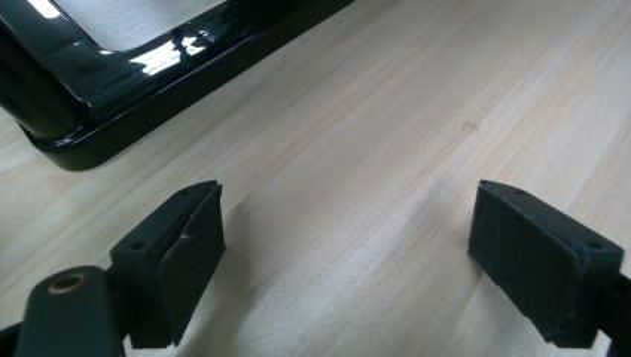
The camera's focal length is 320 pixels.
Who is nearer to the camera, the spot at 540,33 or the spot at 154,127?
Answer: The spot at 154,127 is nearer the lens.
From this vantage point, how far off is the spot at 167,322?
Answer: The depth is 6.3 centimetres.
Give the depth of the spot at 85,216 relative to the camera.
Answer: Maybe 10.6 centimetres.
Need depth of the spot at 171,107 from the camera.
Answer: Somewhere near 12.3 centimetres.
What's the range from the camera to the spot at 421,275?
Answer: 9.8 centimetres, roughly.
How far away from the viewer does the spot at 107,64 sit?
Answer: The camera is 12.1 centimetres from the spot at 107,64.
